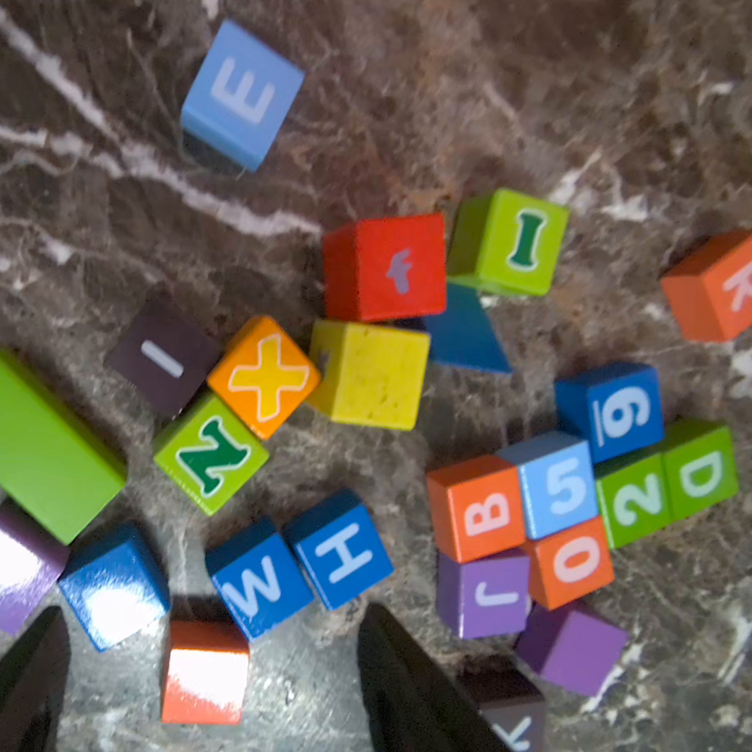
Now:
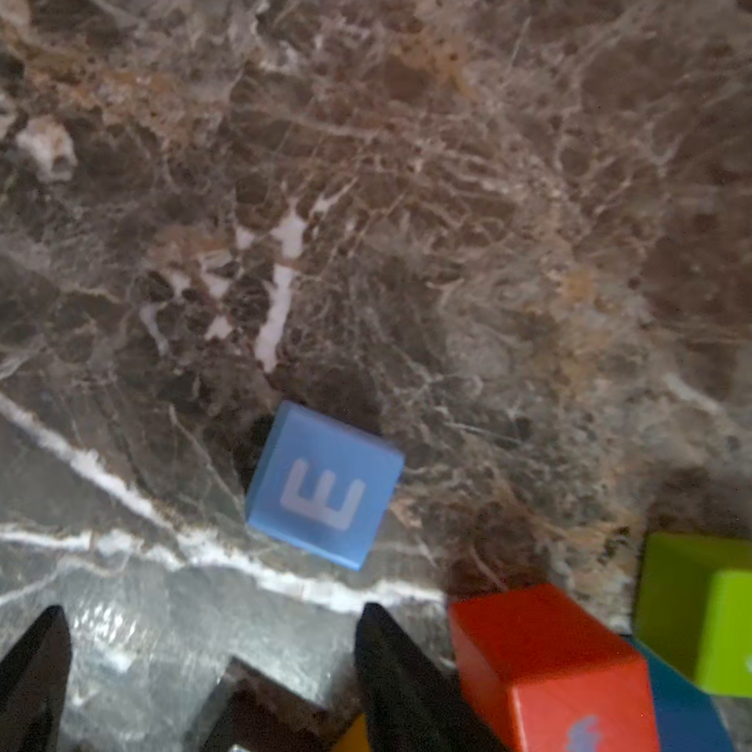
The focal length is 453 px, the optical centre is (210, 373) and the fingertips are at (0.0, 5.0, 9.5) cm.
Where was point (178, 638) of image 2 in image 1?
[112, 238]
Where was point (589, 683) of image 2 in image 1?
[408, 225]
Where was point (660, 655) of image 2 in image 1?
[457, 277]
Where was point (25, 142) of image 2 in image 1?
out of view
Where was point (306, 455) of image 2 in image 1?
[234, 56]
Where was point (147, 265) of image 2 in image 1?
out of view
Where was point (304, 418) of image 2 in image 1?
[237, 27]
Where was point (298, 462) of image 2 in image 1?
[227, 60]
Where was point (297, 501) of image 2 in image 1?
[223, 93]
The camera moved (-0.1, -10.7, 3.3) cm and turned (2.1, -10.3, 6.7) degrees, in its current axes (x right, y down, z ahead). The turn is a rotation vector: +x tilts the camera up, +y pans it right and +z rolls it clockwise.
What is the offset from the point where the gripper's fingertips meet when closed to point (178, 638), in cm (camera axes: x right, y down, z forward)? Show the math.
Match in image 1: (112, 238)
Lens distortion: small
Corrected for the turn = (112, 238) rotated by (-2.1, 10.3, -6.7) degrees = (182, 266)
Disparity in y = 266 - 638 = -372 px
Pixels from centre = 266 - 373 = -107 px
Depth = (focal length * move down - pixels from centre * move ahead) / disparity = (453 * (-10.7) - (-107) * 3.3) / (-372) = (-4847.1 - (-353.1)) / (-372) = -4494 / (-372) = 12.1 cm
Right of the camera ≈ -0.9 cm
Down from the camera ≈ 6.6 cm
From the fingertips = (right, down, depth) - fingertips = (-0.9, 6.6, 12.1) - (0.0, 5.0, 9.5) = (-0.9, 1.6, 2.6) cm
Between the fingers? no
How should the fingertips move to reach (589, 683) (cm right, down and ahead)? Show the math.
Match in image 1: (408, 225)
Lens distortion: small
Corrected for the turn = (408, 225) rotated by (-2.1, 10.3, -6.7) degrees = (491, 201)
Disparity in y = 201 - 683 = -482 px
Pixels from centre = 201 - 373 = -172 px
Depth = (focal length * move down - pixels from centre * move ahead) / disparity = (453 * (-10.7) - (-172) * 3.3) / (-482) = (-4847.1 - (-567.6)) / (-482) = -4279.5 / (-482) = 8.9 cm
Right of the camera ≈ 7.5 cm
Down from the camera ≈ 5.7 cm
From the fingertips = (right, down, depth) - fingertips = (7.5, 5.7, 8.9) - (0.0, 5.0, 9.5) = (7.5, 0.7, -0.6) cm
Between the fingers? no
